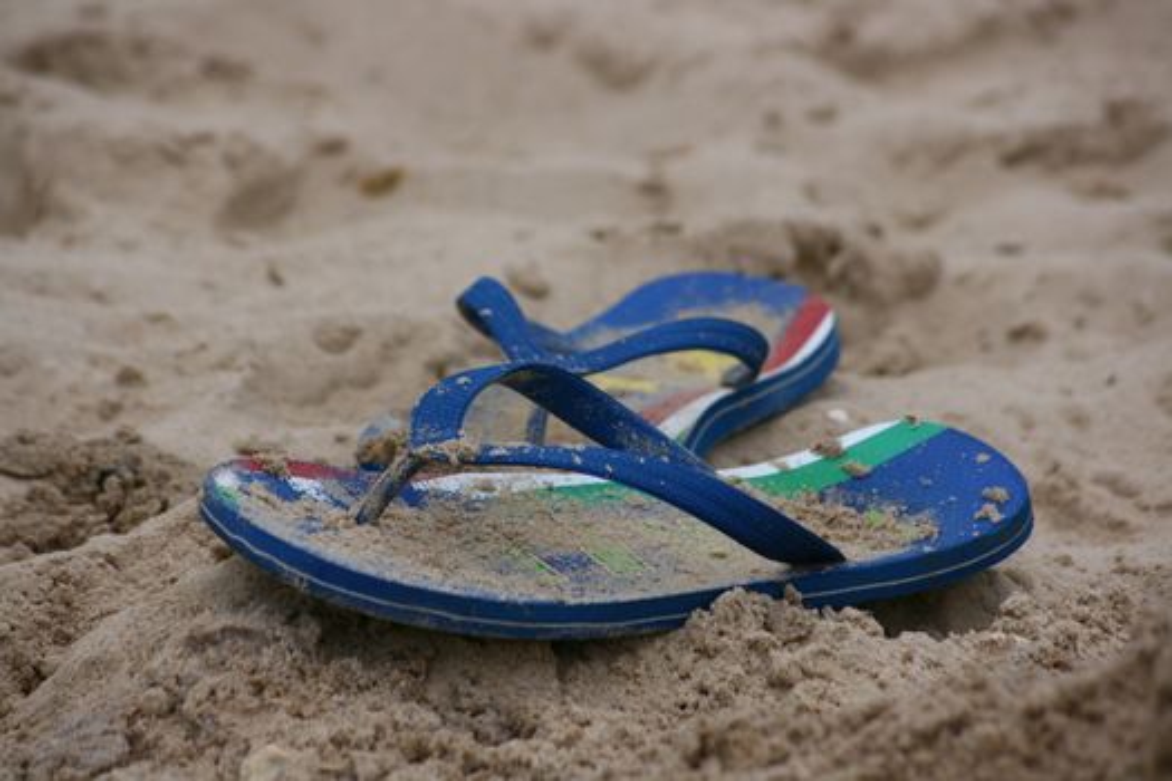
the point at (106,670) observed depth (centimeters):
53.7
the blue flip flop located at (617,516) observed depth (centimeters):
61.0
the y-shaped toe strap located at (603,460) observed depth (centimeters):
55.4
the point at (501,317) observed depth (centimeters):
68.6
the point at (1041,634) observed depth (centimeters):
56.0
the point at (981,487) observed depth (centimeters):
62.0
